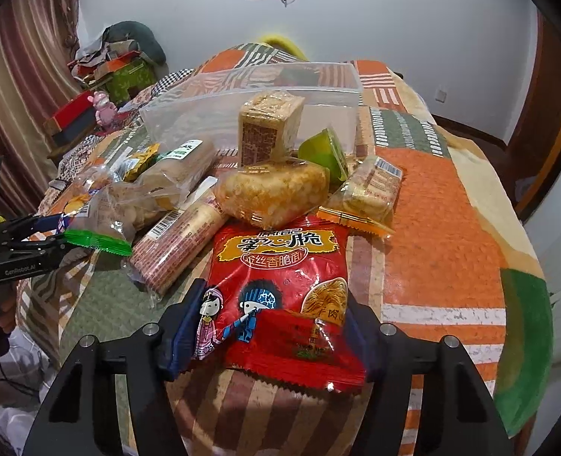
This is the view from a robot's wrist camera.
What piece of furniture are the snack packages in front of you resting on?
Table
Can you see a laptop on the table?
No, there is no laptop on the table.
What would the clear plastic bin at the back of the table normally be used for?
Storing or holding things
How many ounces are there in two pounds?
There are 32 ounces in two pounds.
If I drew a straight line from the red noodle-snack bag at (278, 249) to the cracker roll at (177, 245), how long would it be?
2.9 in
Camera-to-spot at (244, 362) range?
3.4 in
